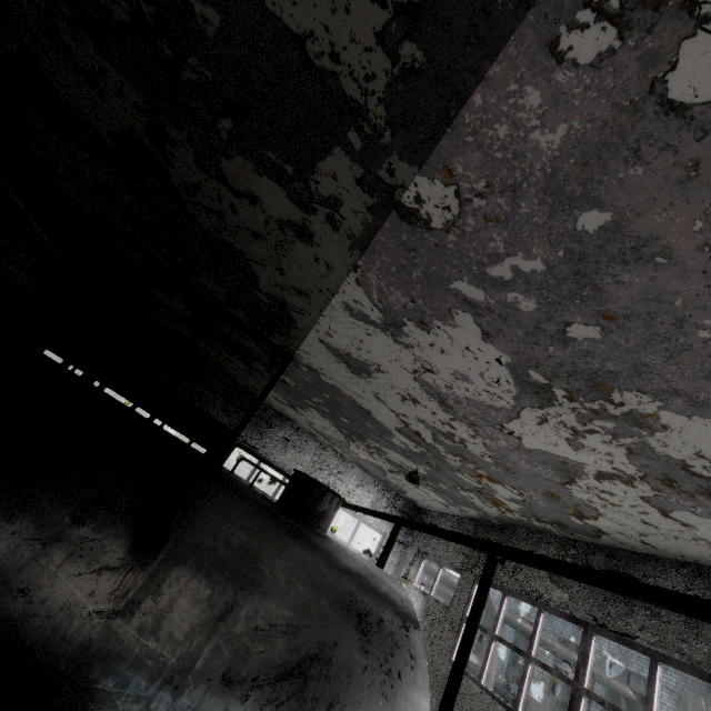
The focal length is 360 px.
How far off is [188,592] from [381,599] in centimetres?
192

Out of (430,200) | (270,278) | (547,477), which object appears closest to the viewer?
(430,200)

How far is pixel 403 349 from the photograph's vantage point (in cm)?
626

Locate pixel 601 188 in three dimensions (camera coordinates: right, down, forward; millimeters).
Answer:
(1958, -1330, 2828)

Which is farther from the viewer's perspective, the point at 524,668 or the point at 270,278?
the point at 524,668

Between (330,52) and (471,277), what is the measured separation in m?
2.58

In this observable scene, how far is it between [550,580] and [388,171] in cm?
1100

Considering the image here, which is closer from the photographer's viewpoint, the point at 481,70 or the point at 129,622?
the point at 129,622

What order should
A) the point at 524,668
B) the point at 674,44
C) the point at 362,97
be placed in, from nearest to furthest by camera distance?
the point at 674,44 → the point at 362,97 → the point at 524,668

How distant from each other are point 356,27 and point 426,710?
5478 mm

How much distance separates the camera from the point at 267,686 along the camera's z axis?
242 centimetres

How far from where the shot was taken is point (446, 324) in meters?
5.14

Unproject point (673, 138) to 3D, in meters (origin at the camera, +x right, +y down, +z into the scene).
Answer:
(2.14, -1.46, 2.39)

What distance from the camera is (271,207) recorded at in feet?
16.4

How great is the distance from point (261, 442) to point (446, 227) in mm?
13598

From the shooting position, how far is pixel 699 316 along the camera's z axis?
3.24 m

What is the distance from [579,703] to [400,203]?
34.5 ft

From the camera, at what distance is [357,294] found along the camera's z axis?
565 centimetres

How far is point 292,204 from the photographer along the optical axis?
4.75m

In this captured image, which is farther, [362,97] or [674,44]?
[362,97]

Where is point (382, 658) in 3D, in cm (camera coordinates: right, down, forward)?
(23, 253, 298)

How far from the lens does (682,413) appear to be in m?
4.26

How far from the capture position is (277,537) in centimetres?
335
